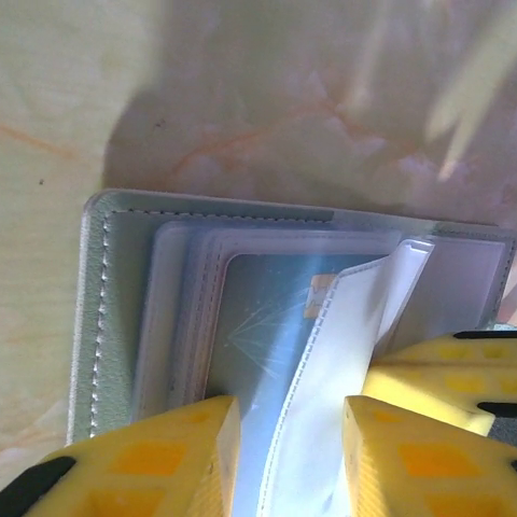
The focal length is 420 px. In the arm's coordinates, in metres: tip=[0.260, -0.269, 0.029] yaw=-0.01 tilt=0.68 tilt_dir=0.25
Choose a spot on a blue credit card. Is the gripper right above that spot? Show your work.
Blue credit card: at (271, 296)
Where the gripper would land: (276, 379)
Error right in the image ≈ -0.002 m
Error up in the image ≈ 0.022 m
Image right, in the arm's axes = (cos(yaw), sin(yaw)) = (cos(-0.01), sin(-0.01)) = (1.000, -0.010)
Image up, in the arm's axes = (-sin(yaw), cos(yaw)) = (0.010, 1.000)
Move = error right · image right + error up · image up = -0.002 · (1.000, -0.010) + 0.022 · (0.010, 1.000) = (-0.002, 0.022) m
Target = tip + move = (0.260, -0.269) + (-0.002, 0.022) = (0.258, -0.247) m
Distance to move = √((-0.002)² + 0.022²) = 0.022 m
Lined up (within 0.02 m)? 0.022 ≥ 0.02, so no
